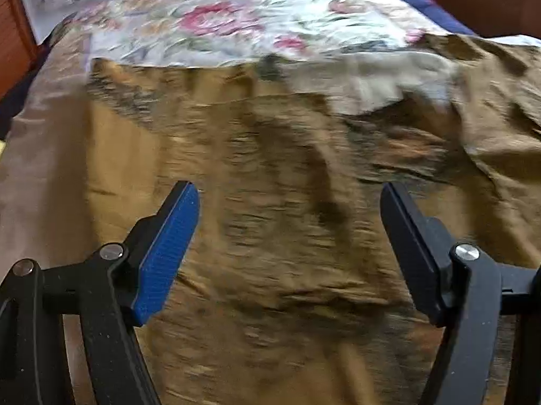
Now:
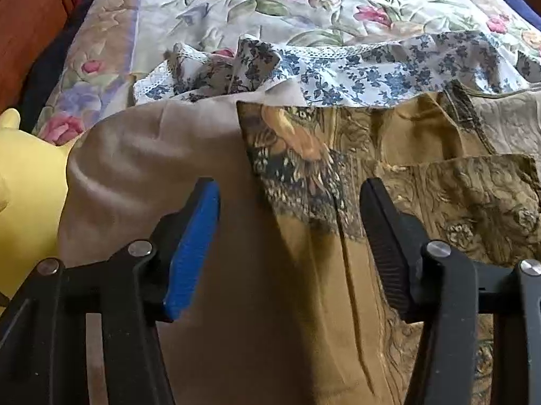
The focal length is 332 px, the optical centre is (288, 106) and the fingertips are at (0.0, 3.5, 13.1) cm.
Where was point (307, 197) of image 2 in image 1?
[113, 98]
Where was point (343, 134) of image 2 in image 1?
[163, 82]
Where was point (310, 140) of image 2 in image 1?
[130, 78]
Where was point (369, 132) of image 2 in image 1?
[183, 82]
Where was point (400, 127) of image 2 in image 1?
[213, 82]
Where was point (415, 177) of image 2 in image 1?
[215, 109]
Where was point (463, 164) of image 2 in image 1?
[254, 100]
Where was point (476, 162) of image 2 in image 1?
[266, 99]
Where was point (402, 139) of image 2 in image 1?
[213, 90]
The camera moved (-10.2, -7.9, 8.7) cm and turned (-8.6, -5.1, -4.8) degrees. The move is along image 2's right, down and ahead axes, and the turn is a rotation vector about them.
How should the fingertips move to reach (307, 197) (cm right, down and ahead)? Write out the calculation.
In image 1: (113, 98)
Lens distortion: noticeable, but triangulation still works here
With the camera's turn undone = (113, 98) rotated by (8.6, 5.1, 4.8) degrees = (150, 36)
Parallax in y = 36 - 197 = -161 px
Pixels from centre = 36 - 106 = -70 px
Depth = (focal length × move down - pixels from centre × move ahead) / parallax = (332 × (-7.9) - (-70) × 8.7) / (-161) = (-2622.8 - (-609)) / (-161) = -2013.8 / (-161) = 12.5 cm
Right of the camera = (x - centre x) × depth / focal length = (307 - 288) × 12.5 / 332 = 0.7 cm
Down from the camera = (y - centre y) × depth / focal length = (197 - 106) × 12.5 / 332 = 3.4 cm
Offset = (right, down, depth) - fingertips = (0.7, 3.4, 12.5) - (0.0, 3.5, 13.1) = (0.7, -0.1, -0.6) cm
Between the fingers? yes
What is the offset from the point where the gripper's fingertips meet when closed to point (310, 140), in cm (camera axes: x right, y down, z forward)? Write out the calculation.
In image 1: (130, 78)
Lens distortion: too large to triangulate
Depth by eye ≈ 14.4 cm
Right of the camera = (x - centre x) × depth / focal length = (310 - 288) × 14.4 / 332 = 1.0 cm
Down from the camera = (y - centre y) × depth / focal length = (140 - 106) × 14.4 / 332 = 1.5 cm
Offset = (right, down, depth) - fingertips = (1.0, 1.5, 14.4) - (0.0, 3.5, 13.1) = (1.0, -2.0, 1.3) cm
Between the fingers? no
